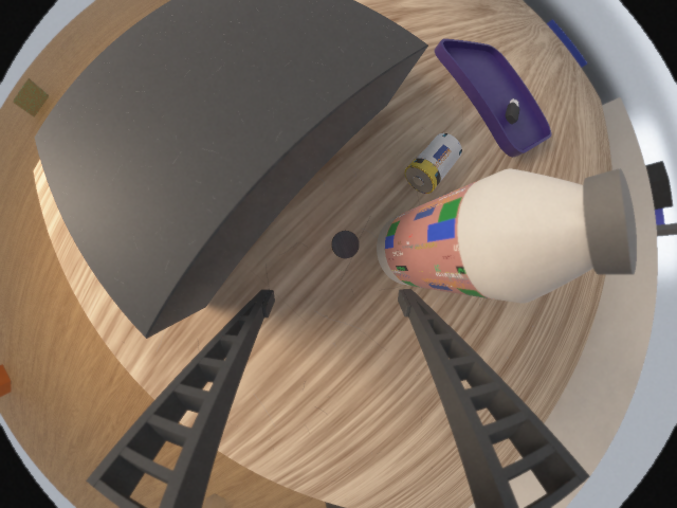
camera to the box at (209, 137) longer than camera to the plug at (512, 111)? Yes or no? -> No.
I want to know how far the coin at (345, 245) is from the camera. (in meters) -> 0.158 meters.
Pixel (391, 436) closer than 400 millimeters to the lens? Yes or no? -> Yes.
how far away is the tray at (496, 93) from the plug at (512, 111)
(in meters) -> 0.040 meters.
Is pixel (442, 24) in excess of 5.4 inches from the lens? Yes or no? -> Yes.
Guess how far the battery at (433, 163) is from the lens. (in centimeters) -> 14.9 centimeters.
